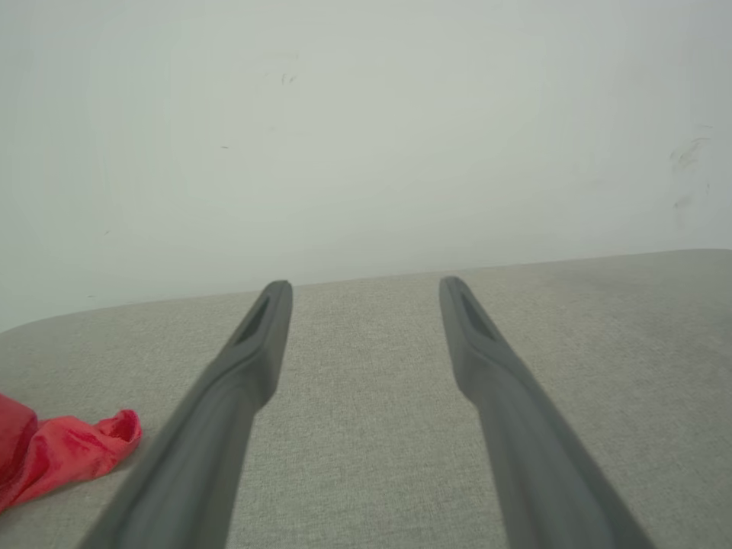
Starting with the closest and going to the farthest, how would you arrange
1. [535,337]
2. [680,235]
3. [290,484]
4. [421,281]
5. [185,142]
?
[290,484], [535,337], [421,281], [185,142], [680,235]

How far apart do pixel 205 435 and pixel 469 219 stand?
0.652 meters

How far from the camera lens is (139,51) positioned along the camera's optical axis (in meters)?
0.507

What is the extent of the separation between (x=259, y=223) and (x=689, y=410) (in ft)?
1.922

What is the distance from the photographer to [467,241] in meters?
0.685

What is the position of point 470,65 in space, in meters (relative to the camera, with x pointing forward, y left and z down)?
(0.561, -0.162, -0.326)

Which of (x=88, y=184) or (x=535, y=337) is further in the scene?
(x=88, y=184)

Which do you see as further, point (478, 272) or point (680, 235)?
point (680, 235)

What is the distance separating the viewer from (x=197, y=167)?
57.9 centimetres

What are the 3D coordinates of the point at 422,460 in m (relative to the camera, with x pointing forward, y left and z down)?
(0.243, -0.037, 0.121)

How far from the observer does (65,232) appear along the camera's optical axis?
1.965ft

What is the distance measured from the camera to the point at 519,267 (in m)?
0.520

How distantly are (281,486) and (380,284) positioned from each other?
0.935ft

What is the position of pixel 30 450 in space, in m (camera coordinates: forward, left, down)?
(0.242, 0.217, 0.114)

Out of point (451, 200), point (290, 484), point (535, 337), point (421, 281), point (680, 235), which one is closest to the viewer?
point (290, 484)

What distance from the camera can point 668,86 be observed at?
60.6 centimetres

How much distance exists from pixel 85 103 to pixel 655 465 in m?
0.753

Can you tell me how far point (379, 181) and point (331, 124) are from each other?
0.387 feet

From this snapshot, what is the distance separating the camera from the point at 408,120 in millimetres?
584

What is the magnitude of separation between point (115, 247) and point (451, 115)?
1.927ft

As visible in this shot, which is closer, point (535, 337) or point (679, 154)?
point (535, 337)

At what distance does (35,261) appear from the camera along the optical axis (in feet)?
2.014

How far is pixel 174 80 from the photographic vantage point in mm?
527
